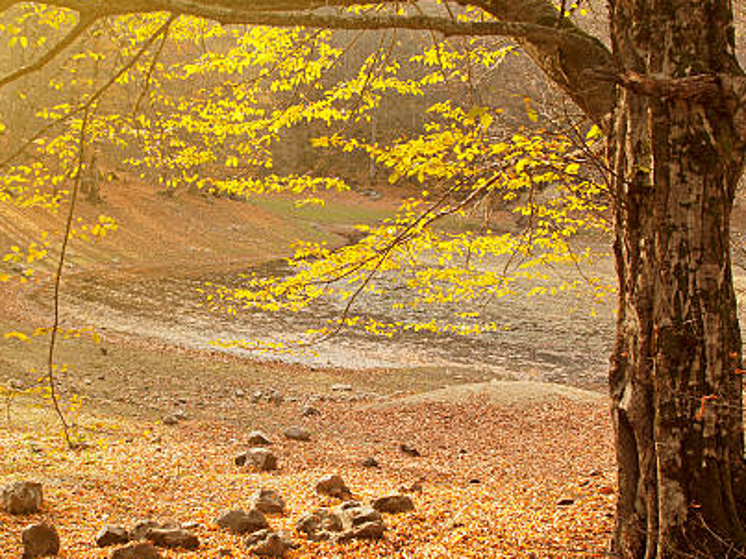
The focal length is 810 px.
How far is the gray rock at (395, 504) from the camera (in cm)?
668.0
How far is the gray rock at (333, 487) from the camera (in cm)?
748.0
